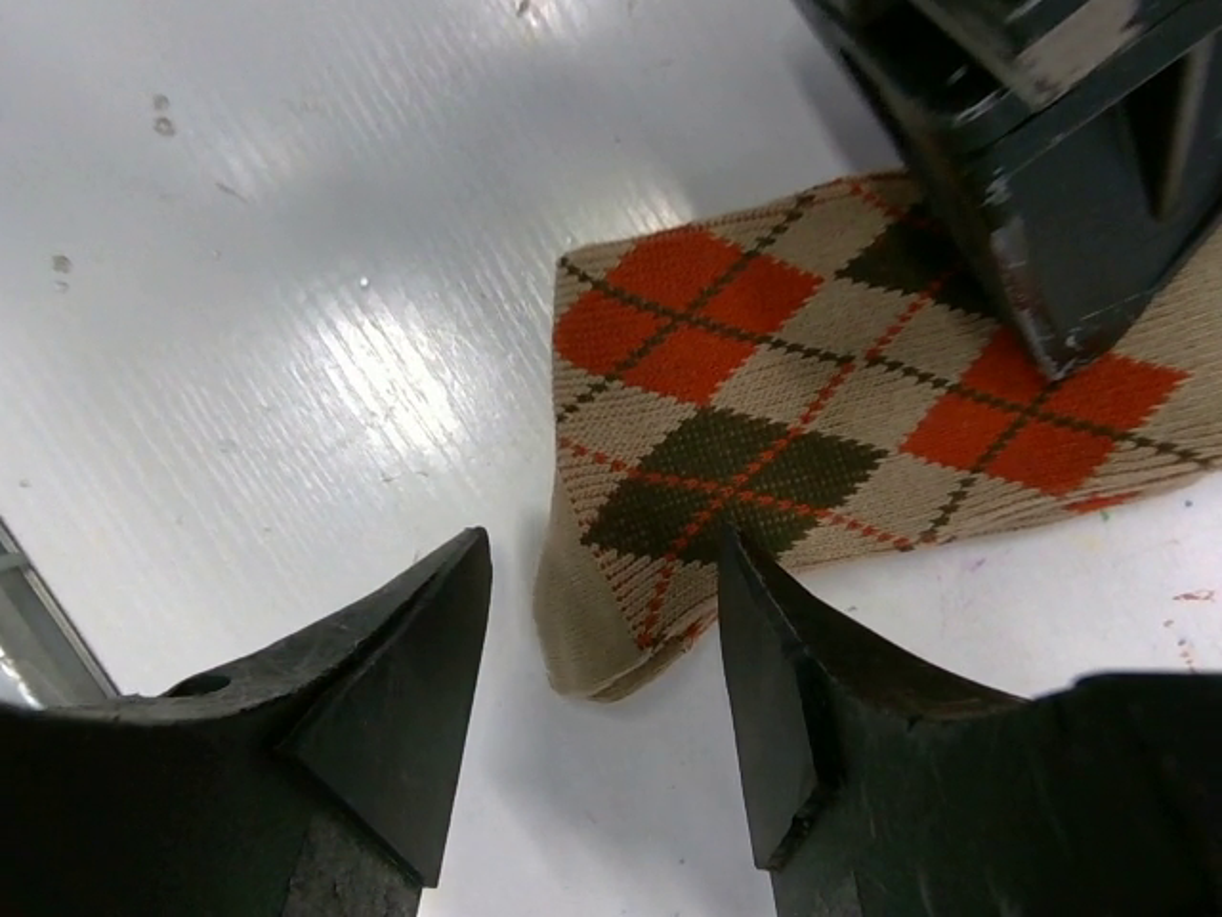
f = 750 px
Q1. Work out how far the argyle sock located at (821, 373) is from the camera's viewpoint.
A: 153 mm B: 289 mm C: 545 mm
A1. A

